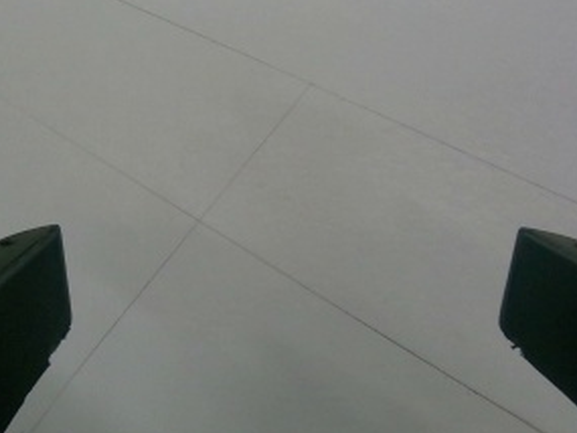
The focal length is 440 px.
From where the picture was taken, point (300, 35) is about 0.242 meters away.
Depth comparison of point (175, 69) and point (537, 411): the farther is point (175, 69).
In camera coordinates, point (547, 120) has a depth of 0.216 meters.
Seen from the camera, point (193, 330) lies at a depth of 0.167 meters.
